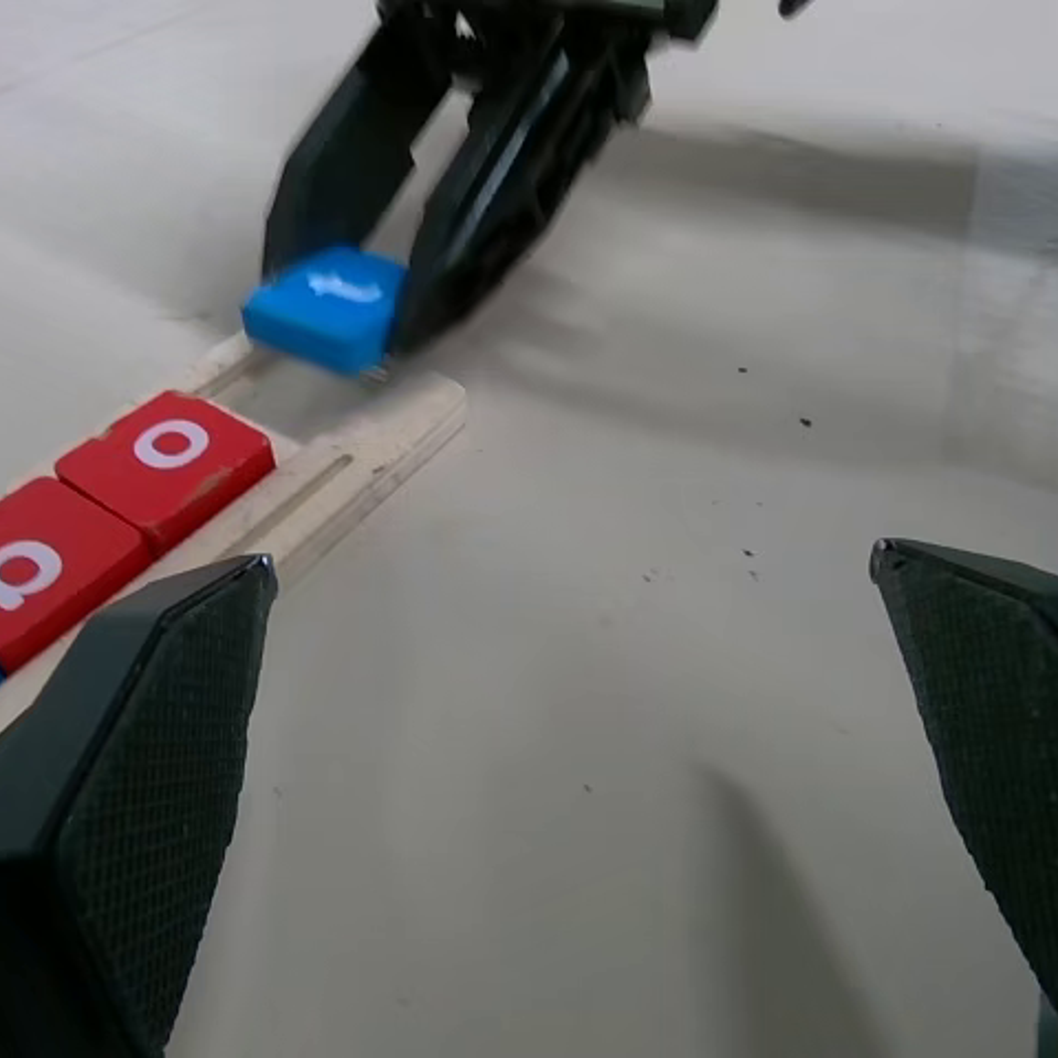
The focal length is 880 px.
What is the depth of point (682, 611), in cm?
15.3
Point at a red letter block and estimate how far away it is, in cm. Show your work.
Pixel: (175, 461)
Edges: (108, 510), (229, 414)
Size in pixels = √((229 − 108)² + (510 − 414)²) = 154 px
True size ≈ 3.1 cm
Depth = focal length × true size / size in pixels = 880 × 3.1 / 154 = 17.7 cm
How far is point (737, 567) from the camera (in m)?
0.160
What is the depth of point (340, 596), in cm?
15.7
